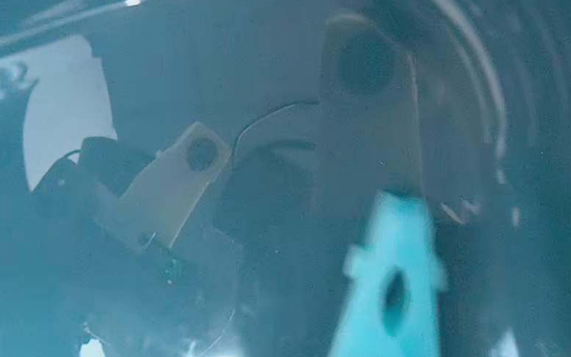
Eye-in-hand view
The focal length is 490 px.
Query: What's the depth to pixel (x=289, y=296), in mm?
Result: Roughly 97 mm.
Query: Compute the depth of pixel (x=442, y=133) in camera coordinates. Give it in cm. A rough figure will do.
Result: Roughly 8 cm.
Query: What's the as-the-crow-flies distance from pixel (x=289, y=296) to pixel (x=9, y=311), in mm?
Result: Roughly 58 mm.
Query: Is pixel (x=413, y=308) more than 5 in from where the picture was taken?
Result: Nope.
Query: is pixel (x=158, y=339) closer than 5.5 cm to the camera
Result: Nope.
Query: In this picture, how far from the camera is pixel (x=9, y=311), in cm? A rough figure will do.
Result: Roughly 11 cm.
